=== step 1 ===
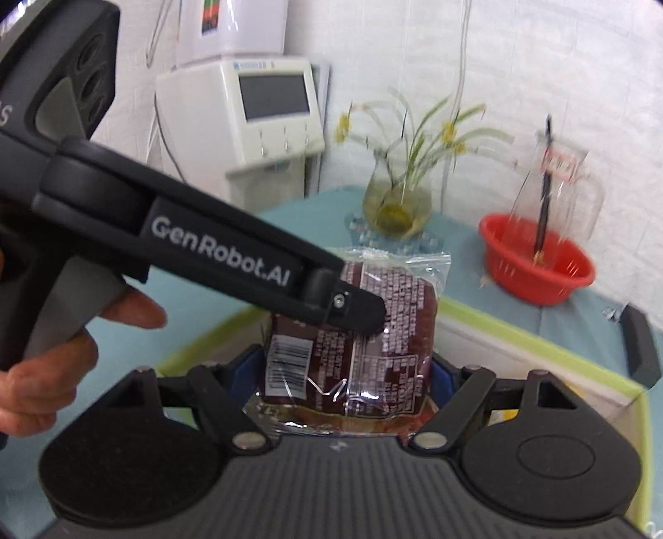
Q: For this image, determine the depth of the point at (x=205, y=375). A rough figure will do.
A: 8 cm
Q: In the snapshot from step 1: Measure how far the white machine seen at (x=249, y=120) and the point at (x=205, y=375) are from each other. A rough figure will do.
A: 54 cm
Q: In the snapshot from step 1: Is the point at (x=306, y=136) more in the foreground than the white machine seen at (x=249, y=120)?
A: no
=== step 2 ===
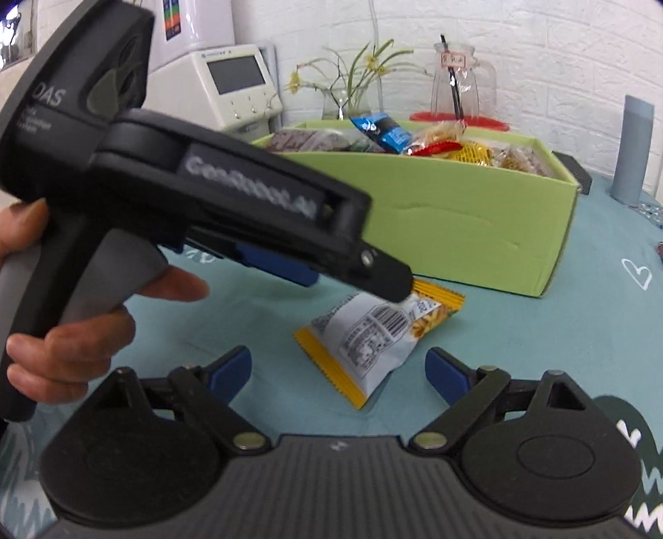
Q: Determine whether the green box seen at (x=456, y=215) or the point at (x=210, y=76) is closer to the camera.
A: the green box seen at (x=456, y=215)
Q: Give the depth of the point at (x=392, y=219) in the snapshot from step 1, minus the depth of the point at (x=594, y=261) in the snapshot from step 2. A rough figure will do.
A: 21 cm
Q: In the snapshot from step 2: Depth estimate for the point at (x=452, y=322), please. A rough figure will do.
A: 21 cm
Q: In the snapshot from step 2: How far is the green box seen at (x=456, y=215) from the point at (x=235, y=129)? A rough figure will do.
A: 64 cm
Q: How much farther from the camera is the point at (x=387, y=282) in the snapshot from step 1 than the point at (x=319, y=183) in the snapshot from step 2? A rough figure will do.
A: 4 cm
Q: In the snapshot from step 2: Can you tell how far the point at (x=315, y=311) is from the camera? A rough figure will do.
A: 23 cm
